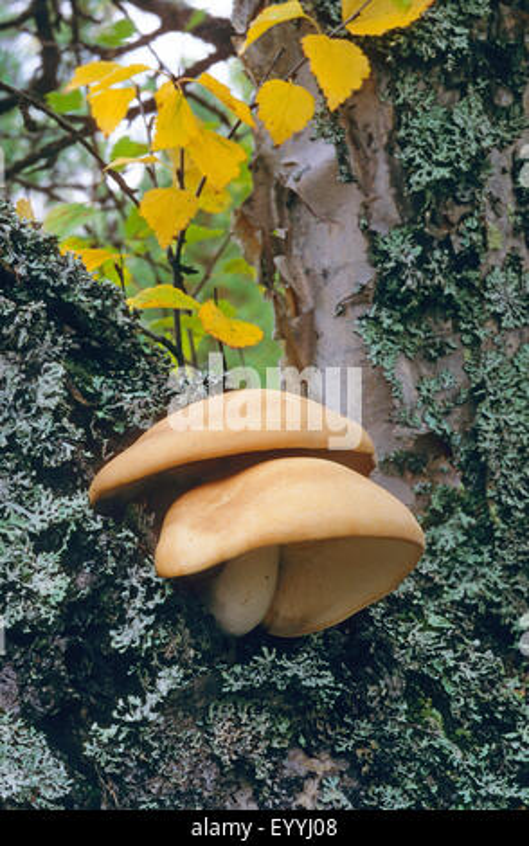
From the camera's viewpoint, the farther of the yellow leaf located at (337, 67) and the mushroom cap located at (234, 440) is the yellow leaf.
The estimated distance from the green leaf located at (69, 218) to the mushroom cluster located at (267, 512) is 42.9 cm.
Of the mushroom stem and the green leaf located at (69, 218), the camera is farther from the green leaf.
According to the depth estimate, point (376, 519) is 51.7 cm from the camera.
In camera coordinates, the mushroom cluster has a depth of 51.2 cm.
